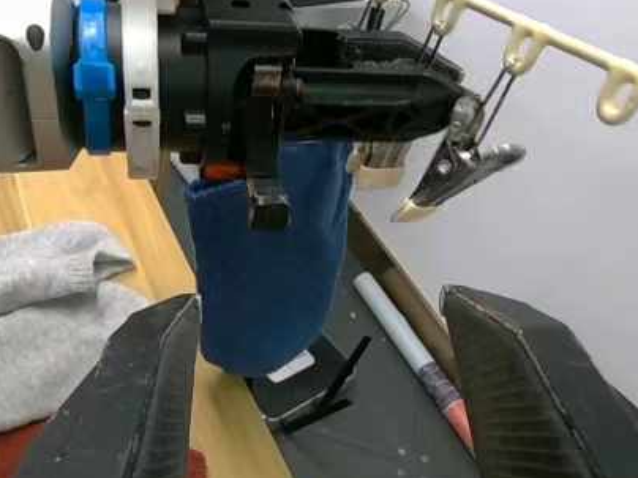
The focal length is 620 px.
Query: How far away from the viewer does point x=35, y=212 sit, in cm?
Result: About 44.3 cm.
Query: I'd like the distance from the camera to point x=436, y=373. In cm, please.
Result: About 121.6 cm.
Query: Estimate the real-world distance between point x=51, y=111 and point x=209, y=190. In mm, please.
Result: About 69 mm.
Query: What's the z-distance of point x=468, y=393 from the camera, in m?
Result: About 0.096 m.
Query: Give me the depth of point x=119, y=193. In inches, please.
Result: About 19.2 in.
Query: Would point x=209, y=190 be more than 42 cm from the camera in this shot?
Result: No.
